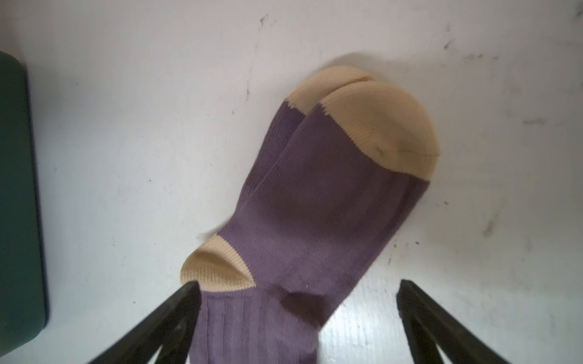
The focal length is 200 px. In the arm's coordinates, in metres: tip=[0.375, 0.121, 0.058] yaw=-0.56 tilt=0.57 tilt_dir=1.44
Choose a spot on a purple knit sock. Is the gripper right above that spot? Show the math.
Purple knit sock: at (300, 241)
Spot straight below the gripper: (311, 263)
Gap right in the image ≈ -0.006 m
Gap up in the image ≈ 0.013 m
Image right, in the arm's axes = (cos(yaw), sin(yaw)) = (cos(-0.56), sin(-0.56)) = (0.847, -0.531)
Image up, in the arm's axes = (-sin(yaw), cos(yaw)) = (0.531, 0.847)
Move = gap right × image right + gap up × image up = -0.006 × (0.847, -0.531) + 0.013 × (0.531, 0.847) = (0.002, 0.014) m
New position = tip + move = (0.375, 0.121) + (0.002, 0.014) = (0.377, 0.135) m
Distance to move = √(0.002² + 0.014²) = 0.014 m
Lined up (within 0.02 m)? 0.014 < 0.02, so yes
